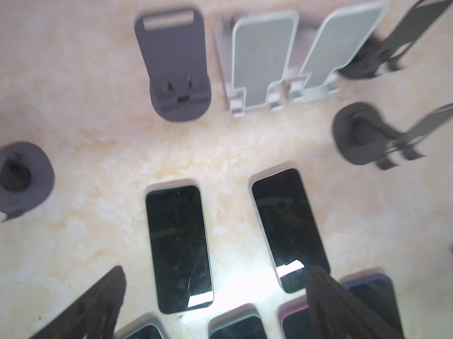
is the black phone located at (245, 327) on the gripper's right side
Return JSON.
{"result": true}
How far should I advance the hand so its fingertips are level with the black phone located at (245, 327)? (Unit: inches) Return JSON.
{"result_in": 2.6}
